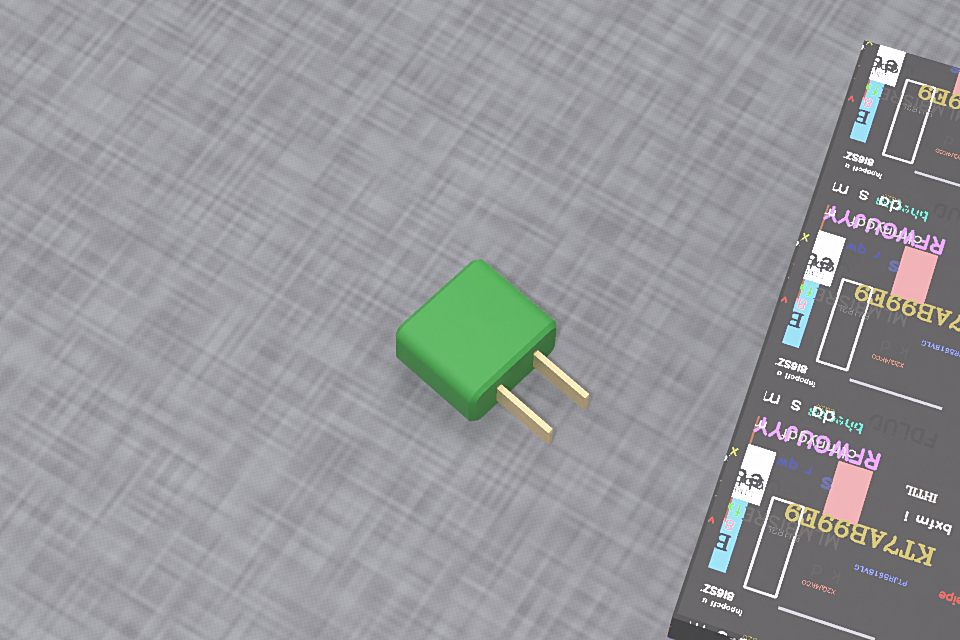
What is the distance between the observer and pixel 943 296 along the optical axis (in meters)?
0.550

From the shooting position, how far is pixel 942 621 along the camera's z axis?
0.514 m

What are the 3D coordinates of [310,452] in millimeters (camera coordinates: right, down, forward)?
(-40, 32, 595)

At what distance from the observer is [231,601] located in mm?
577

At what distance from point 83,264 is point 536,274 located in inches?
4.41

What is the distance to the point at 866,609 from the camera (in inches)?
20.28

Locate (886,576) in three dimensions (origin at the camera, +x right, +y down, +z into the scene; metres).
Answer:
(0.084, 0.053, 0.519)

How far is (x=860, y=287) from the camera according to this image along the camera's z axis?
0.550 meters

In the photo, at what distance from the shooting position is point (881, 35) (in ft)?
2.147

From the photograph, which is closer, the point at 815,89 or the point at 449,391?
the point at 449,391

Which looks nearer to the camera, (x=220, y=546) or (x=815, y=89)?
(x=220, y=546)

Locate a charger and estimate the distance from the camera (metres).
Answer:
(483,346), 0.592 metres

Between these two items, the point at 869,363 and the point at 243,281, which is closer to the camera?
the point at 869,363

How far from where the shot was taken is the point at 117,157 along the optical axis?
63.2 centimetres

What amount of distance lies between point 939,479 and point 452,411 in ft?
0.417

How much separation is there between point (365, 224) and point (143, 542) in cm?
10.0

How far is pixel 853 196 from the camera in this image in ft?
1.841

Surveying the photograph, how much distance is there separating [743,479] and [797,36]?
168 mm
